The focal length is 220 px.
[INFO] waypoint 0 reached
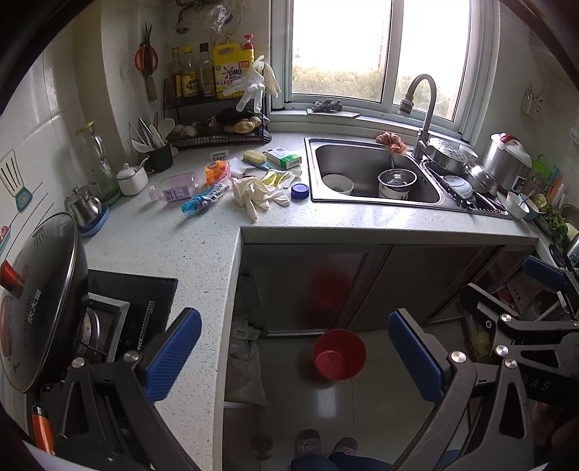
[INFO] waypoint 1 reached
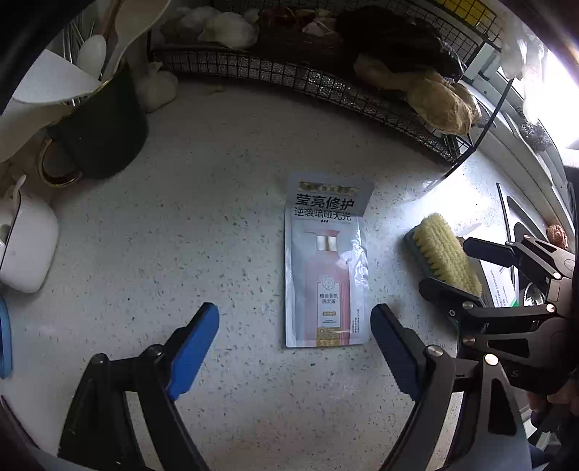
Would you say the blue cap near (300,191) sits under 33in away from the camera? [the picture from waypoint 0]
yep
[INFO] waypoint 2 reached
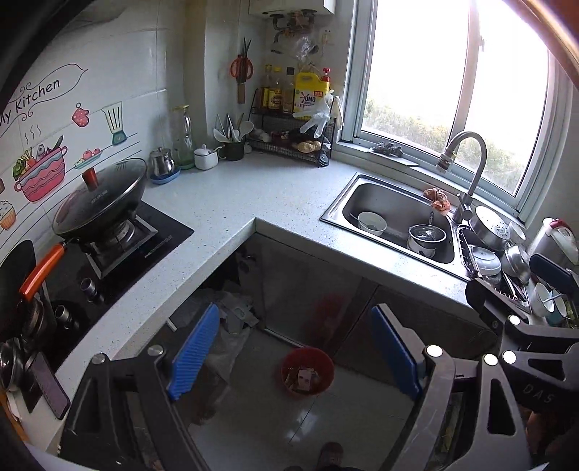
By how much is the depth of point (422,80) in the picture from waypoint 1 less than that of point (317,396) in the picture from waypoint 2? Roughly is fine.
29in
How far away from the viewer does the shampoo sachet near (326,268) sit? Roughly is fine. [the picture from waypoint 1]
6in
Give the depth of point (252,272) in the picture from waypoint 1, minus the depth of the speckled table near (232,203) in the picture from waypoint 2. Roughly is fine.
-19in
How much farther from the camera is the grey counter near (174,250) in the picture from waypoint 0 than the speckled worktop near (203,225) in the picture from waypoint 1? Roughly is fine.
10in
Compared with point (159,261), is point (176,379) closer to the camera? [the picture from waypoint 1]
yep
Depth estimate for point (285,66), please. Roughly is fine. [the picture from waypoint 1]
6in
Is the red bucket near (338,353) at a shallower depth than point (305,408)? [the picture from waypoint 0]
nope
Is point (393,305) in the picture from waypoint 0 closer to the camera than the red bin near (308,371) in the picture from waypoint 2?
yep
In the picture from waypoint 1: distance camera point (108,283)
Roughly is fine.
5in
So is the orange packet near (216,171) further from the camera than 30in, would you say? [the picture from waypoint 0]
nope
